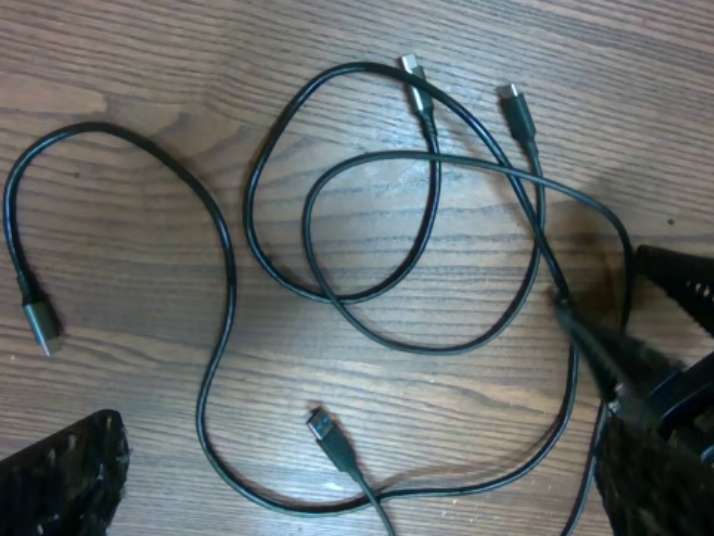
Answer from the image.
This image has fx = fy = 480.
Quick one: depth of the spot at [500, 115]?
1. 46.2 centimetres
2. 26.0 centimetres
2
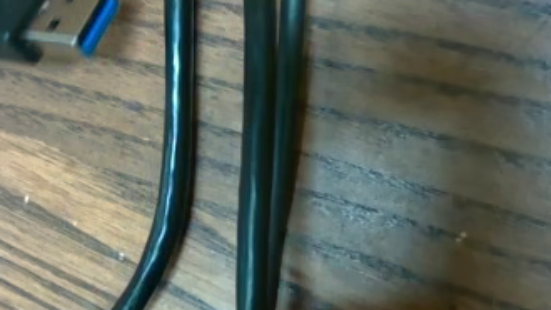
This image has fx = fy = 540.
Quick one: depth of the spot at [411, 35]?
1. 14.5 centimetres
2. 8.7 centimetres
2
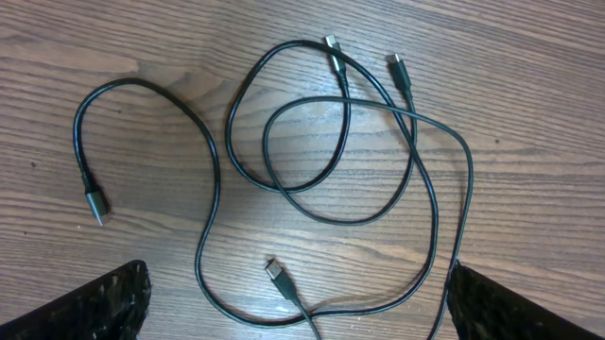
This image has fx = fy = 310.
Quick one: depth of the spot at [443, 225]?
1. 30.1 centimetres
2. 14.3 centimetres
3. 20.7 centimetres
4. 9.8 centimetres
1
